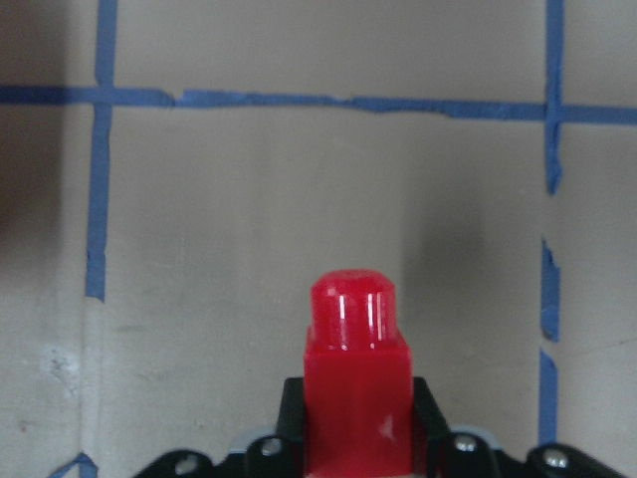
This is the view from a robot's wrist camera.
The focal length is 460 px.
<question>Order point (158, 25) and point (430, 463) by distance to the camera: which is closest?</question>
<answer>point (430, 463)</answer>
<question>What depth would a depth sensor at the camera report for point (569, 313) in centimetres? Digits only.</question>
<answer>24.4</answer>
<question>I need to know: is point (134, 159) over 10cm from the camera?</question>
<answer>Yes.</answer>
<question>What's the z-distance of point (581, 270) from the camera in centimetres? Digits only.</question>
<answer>24.4</answer>
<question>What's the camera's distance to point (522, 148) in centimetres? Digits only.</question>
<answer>24.5</answer>
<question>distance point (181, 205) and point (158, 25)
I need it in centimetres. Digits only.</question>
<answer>9.6</answer>
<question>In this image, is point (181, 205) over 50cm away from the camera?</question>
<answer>No.</answer>
